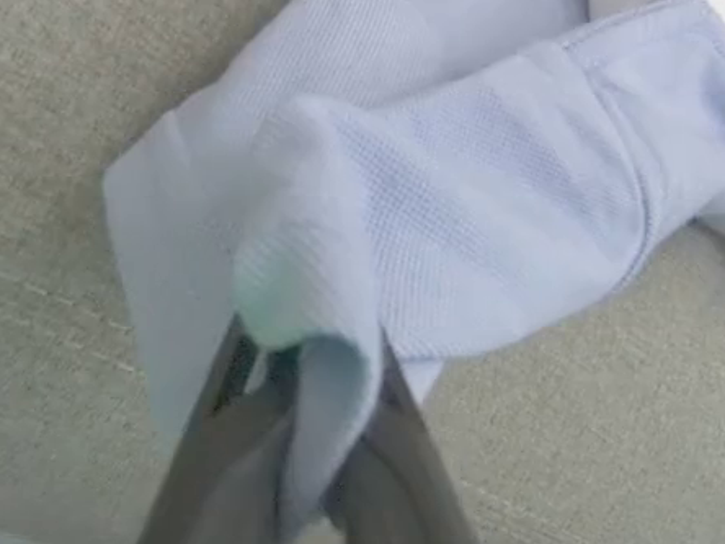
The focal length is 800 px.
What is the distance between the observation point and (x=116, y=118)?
166 mm

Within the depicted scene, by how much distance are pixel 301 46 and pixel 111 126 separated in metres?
0.04

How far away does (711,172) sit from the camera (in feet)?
0.78

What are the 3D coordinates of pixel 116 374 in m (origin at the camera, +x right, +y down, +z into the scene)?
(-0.053, 0.022, 0.169)

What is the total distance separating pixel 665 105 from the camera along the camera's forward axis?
0.703ft

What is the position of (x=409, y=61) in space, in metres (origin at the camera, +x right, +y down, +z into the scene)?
(0.010, -0.049, 0.184)

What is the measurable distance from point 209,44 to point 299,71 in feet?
0.09

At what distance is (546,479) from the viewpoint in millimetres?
252

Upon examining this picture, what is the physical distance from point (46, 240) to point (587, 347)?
17.4 centimetres

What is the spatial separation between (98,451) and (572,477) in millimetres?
152

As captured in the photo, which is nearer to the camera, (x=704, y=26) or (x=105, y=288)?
(x=105, y=288)

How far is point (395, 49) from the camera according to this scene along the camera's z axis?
0.18 meters

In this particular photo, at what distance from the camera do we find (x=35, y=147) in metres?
0.16

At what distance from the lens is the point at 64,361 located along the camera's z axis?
0.535 ft

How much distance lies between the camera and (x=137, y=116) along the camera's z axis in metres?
0.17

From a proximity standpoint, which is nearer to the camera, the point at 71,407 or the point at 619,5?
the point at 71,407

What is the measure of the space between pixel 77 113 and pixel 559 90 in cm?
9.9

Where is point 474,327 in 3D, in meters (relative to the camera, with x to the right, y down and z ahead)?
(0.020, 0.010, 0.146)

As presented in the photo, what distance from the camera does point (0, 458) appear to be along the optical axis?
0.550 ft

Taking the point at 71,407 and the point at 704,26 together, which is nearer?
the point at 71,407
